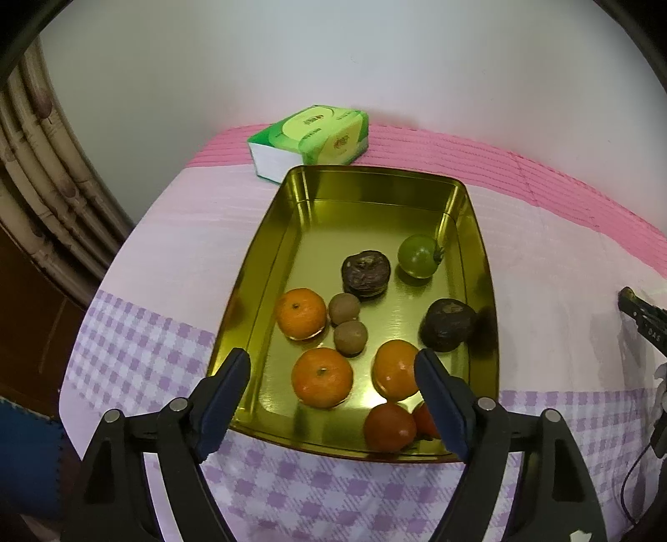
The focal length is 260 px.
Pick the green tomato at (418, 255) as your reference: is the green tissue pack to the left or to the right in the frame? Left.
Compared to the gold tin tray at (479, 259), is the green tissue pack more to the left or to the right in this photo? Left.
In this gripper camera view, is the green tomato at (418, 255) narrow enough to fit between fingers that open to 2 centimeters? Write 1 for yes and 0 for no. 0
